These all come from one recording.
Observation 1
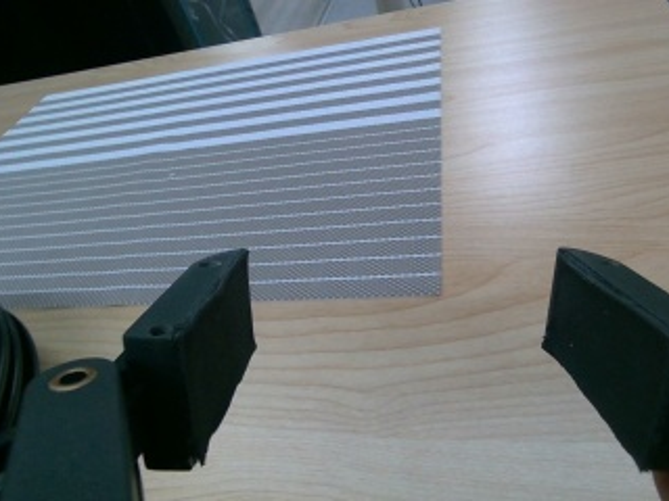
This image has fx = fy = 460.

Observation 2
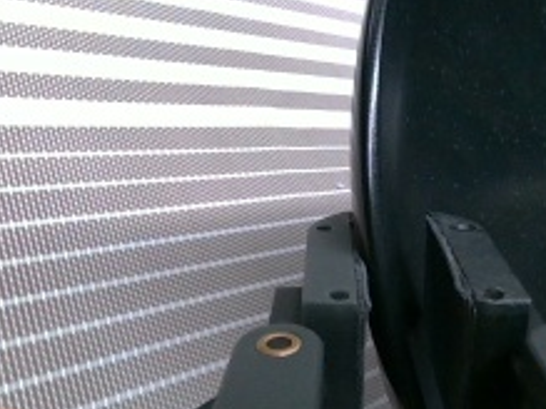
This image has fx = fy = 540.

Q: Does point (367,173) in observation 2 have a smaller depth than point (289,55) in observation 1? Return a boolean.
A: True
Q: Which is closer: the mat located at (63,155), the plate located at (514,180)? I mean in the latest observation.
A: The plate.
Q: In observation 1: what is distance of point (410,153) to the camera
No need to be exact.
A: 286 mm.
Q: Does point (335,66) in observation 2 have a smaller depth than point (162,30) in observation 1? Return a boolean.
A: True
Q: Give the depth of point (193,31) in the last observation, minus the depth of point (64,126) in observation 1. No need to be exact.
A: -197 mm.
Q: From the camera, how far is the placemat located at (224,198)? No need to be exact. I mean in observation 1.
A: 307 mm.
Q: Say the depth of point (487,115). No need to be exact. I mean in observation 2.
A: 174 mm.
